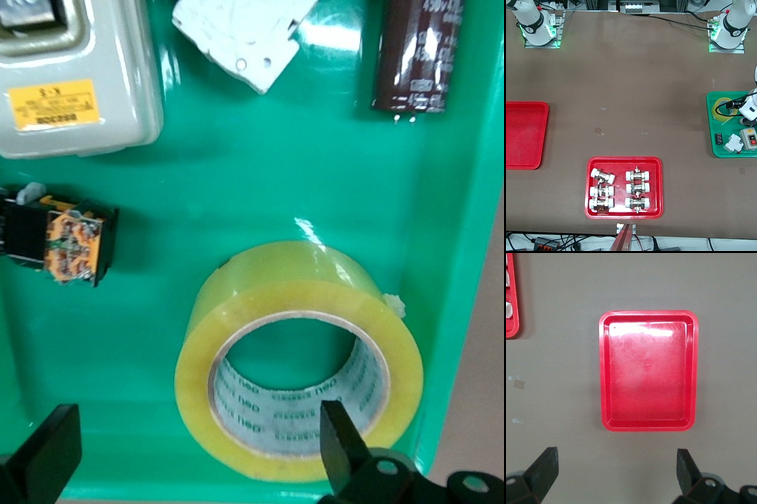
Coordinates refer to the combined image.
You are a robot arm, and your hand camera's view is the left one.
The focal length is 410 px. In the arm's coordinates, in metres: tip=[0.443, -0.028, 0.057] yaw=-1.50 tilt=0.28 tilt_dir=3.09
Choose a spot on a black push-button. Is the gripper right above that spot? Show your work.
Black push-button: at (25, 231)
Spot straight below the gripper: (205, 382)
Error right in the image: about -0.079 m
Error up in the image: about 0.065 m
Image right, in the arm's axes = (cos(yaw), sin(yaw)) = (cos(-1.50), sin(-1.50)) = (0.071, -0.997)
Image up, in the arm's axes = (-sin(yaw), cos(yaw)) = (0.997, 0.071)
Move = error right * image right + error up * image up = -0.079 * (0.071, -0.997) + 0.065 * (0.997, 0.071) = (0.059, 0.083) m
New position = tip + move = (0.443, -0.028) + (0.059, 0.083) = (0.502, 0.055) m
Distance to move = sqrt(0.059^2 + 0.083^2) = 0.102 m
Lined up (within 0.02 m)? 0.102 >= 0.02, so no
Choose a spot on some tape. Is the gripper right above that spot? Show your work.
Tape: at (293, 284)
Spot straight below the gripper: (205, 382)
Error right in the image: about 0.037 m
Error up in the image: about 0.046 m
Image right, in the arm's axes = (cos(yaw), sin(yaw)) = (cos(-1.50), sin(-1.50)) = (0.071, -0.997)
Image up, in the arm's axes = (-sin(yaw), cos(yaw)) = (0.997, 0.071)
Move = error right * image right + error up * image up = 0.037 * (0.071, -0.997) + 0.046 * (0.997, 0.071) = (0.048, -0.034) m
New position = tip + move = (0.443, -0.028) + (0.048, -0.034) = (0.491, -0.062) m
Distance to move = sqrt(0.048^2 + (-0.034)^2) = 0.059 m
Lined up (within 0.02 m)? 0.059 >= 0.02, so no
